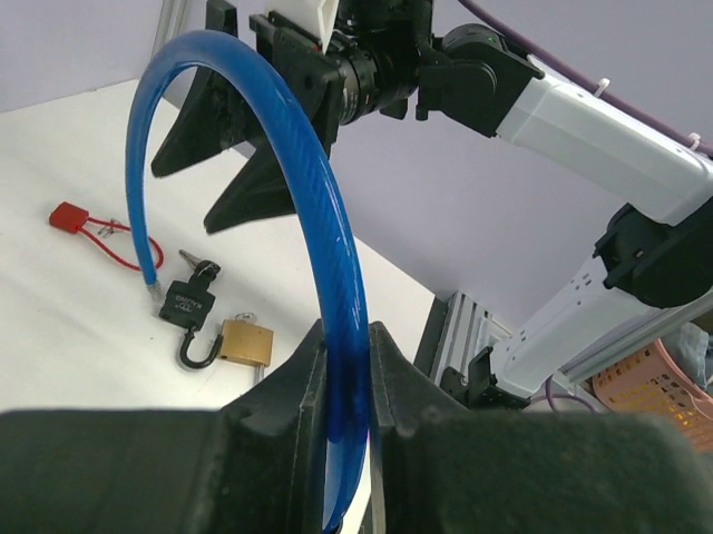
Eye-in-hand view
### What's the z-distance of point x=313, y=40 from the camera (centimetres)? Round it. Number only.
26

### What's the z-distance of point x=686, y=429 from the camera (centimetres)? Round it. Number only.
78

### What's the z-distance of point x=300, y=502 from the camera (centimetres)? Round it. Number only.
6

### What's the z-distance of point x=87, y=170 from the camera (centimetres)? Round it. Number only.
61

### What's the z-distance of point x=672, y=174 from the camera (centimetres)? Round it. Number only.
34

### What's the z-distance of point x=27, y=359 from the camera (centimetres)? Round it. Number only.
43

